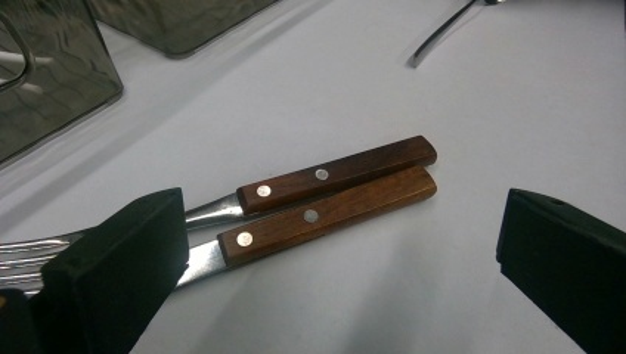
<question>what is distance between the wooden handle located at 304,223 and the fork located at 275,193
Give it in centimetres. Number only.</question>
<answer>1.8</answer>
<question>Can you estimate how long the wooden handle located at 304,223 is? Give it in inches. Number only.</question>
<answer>3.8</answer>
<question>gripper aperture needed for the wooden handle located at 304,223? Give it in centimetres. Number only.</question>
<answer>1.4</answer>
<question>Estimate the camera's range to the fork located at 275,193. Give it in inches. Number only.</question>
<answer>5.4</answer>
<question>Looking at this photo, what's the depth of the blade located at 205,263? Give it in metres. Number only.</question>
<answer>0.121</answer>
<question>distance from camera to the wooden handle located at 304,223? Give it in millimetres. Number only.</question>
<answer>130</answer>
